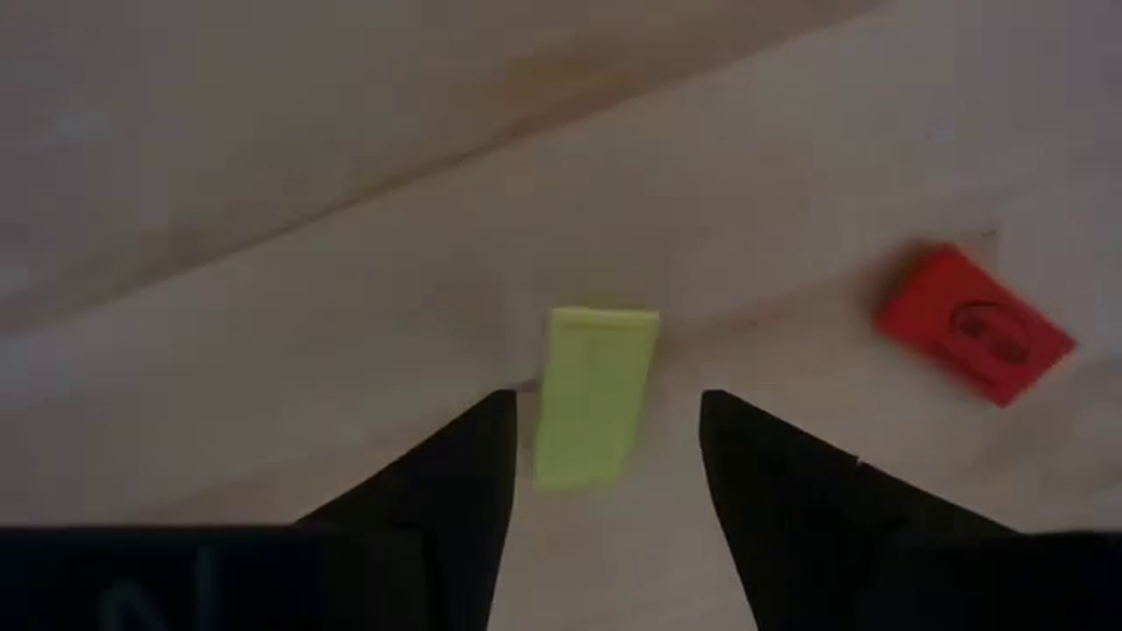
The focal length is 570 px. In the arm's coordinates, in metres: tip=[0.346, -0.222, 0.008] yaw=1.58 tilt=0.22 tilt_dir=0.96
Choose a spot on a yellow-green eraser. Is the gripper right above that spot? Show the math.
Yellow-green eraser: at (602, 340)
Where the gripper would land: (599, 379)
Offset right in the image: about 0.000 m
Offset up in the image: about 0.010 m
Image right, in the arm's axes = (cos(yaw), sin(yaw)) = (cos(1.58), sin(1.58)) = (-0.009, 1.000)
Image up, in the arm's axes = (-sin(yaw), cos(yaw)) = (-1.000, -0.009)
Move = offset right * image right + offset up * image up = 0.000 * (-0.009, 1.000) + 0.010 * (-1.000, -0.009) = (-0.010, 0.000) m
Target = tip + move = (0.346, -0.222) + (-0.010, 0.000) = (0.336, -0.222) m
Distance to move = sqrt((-0.010)^2 + 0.000^2) = 0.010 m
Lined up (within 0.02 m)? 0.010 < 0.02, so yes
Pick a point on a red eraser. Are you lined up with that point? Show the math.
Red eraser: at (956, 316)
Where the gripper would land: (599, 379)
Offset right in the image: about 0.077 m
Offset up in the image: about 0.011 m
Image right, in the arm's axes = (cos(yaw), sin(yaw)) = (cos(1.58), sin(1.58)) = (-0.009, 1.000)
Image up, in the arm's axes = (-sin(yaw), cos(yaw)) = (-1.000, -0.009)
Move = offset right * image right + offset up * image up = 0.077 * (-0.009, 1.000) + 0.011 * (-1.000, -0.009) = (-0.012, 0.077) m
Target = tip + move = (0.346, -0.222) + (-0.012, 0.077) = (0.334, -0.145) m
Distance to move = sqrt((-0.012)^2 + 0.077^2) = 0.078 m
Lined up (within 0.02 m)? 0.078 >= 0.02, so no
